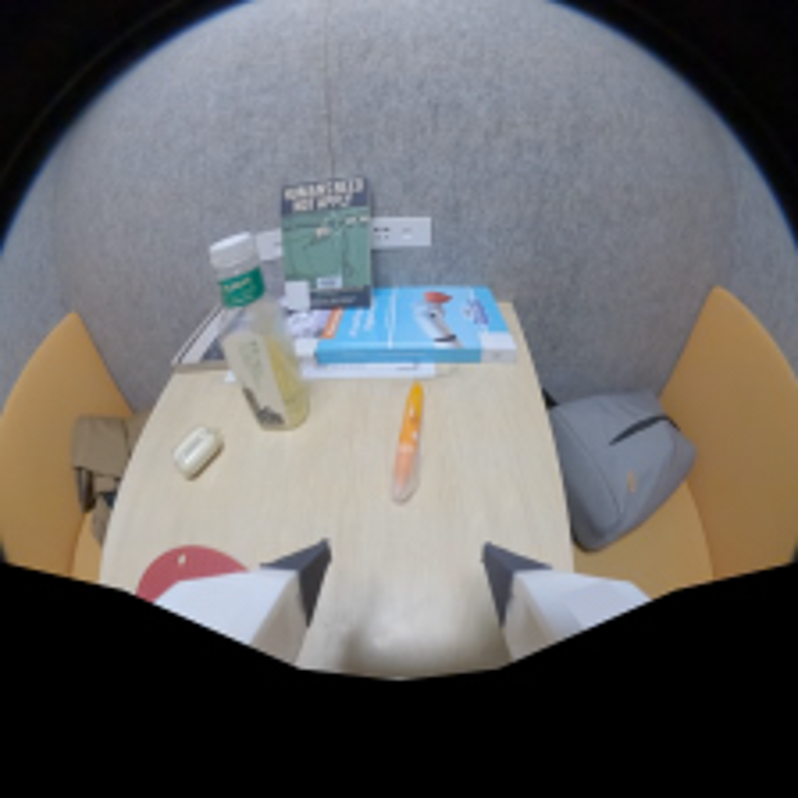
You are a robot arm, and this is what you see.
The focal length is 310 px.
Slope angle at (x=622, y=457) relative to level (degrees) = 14°
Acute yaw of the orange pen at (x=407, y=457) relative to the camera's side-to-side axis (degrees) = 83°
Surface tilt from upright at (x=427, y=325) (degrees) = 89°
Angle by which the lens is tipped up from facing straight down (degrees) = 46°
